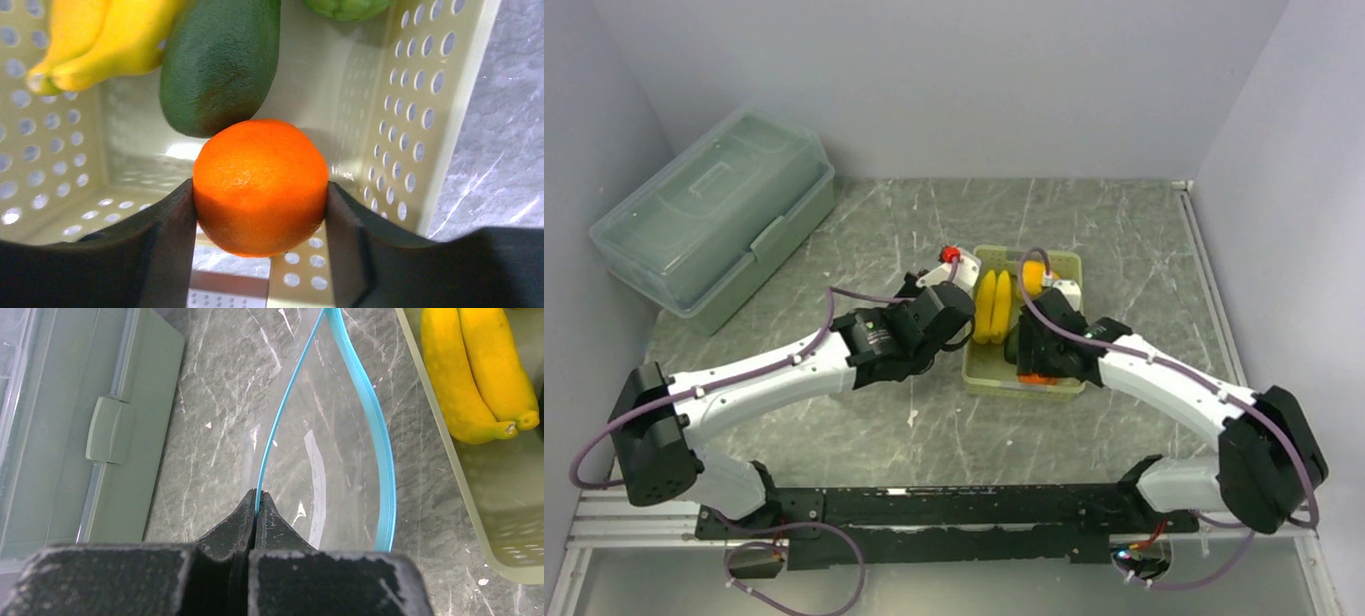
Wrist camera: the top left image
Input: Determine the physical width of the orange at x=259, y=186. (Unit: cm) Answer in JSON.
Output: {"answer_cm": 6.1}
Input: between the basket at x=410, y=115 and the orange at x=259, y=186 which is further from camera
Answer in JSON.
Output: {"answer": "basket"}
